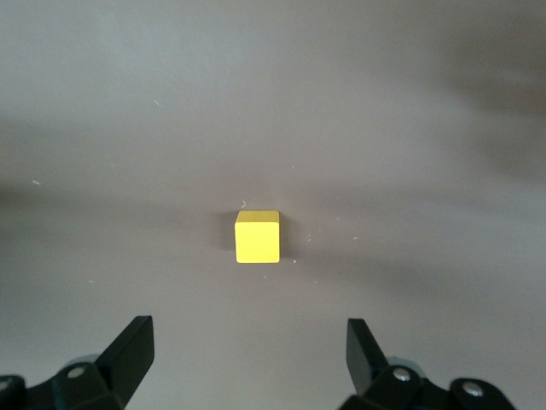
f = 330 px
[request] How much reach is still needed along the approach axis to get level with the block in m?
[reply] 0.214 m
